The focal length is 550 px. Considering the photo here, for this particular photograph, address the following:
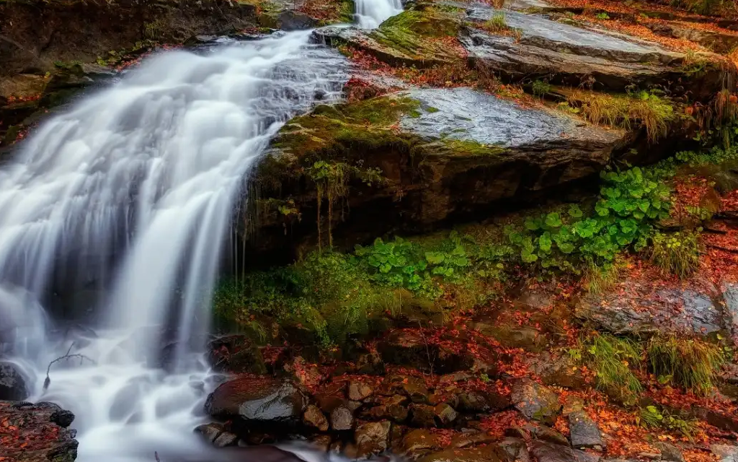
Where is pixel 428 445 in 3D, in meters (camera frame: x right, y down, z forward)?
(0.55, 1.94, 4.97)

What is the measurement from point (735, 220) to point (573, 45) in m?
3.69

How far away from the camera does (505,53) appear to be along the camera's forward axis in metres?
8.63

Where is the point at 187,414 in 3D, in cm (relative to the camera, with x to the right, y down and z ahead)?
(-174, 177, 542)

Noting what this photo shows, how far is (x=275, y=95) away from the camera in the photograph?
27.1 ft

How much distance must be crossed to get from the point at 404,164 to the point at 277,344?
8.27ft

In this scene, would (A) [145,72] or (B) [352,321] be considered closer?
(B) [352,321]

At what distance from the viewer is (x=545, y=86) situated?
8.04 meters

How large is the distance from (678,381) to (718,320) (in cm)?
97

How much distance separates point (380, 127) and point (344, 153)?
63 cm

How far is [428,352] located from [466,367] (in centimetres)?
43

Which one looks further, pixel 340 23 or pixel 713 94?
pixel 340 23

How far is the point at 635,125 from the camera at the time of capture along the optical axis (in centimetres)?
740

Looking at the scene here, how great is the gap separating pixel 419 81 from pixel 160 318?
484 centimetres

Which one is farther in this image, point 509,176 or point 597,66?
point 597,66

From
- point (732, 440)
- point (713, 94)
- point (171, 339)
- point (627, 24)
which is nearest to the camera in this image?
point (732, 440)

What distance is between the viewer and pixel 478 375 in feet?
19.0

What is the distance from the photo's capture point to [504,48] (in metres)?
8.78

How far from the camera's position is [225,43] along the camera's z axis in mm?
10546

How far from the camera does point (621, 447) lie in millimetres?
4924

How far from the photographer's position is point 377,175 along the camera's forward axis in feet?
21.3

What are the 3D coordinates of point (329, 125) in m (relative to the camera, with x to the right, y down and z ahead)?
(-0.46, -1.25, 6.62)

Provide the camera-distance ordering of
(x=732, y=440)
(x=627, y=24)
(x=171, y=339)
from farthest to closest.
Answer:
(x=627, y=24)
(x=171, y=339)
(x=732, y=440)
